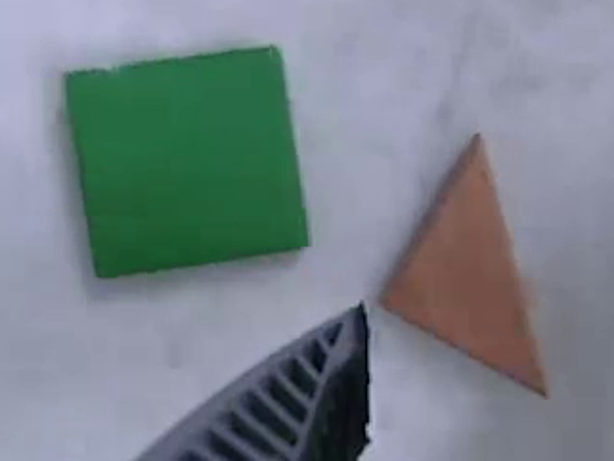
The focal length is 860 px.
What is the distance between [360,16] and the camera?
0.480 ft

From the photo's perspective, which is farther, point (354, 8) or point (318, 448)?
point (354, 8)

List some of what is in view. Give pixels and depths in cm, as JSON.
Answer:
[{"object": "small brown triangle", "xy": [467, 274], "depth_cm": 14.7}, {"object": "green square", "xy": [186, 161], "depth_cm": 14.3}]

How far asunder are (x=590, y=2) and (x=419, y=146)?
0.039 meters

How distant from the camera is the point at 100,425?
0.157 m

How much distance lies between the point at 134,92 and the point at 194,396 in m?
0.053

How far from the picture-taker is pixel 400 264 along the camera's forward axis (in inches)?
5.86

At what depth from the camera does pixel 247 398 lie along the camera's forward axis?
10.9 centimetres

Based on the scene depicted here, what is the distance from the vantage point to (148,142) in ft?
0.472

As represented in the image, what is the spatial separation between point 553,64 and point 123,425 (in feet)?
0.319

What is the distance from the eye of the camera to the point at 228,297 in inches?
6.02

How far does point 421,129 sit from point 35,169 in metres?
0.066

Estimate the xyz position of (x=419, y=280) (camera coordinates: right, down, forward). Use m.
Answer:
(0.019, 0.009, 0.147)

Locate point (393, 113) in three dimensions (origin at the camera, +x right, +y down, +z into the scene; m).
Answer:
(0.015, -0.020, 0.147)

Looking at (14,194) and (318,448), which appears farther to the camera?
(14,194)

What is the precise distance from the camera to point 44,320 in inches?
6.13

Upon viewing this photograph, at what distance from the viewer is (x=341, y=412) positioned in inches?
4.42
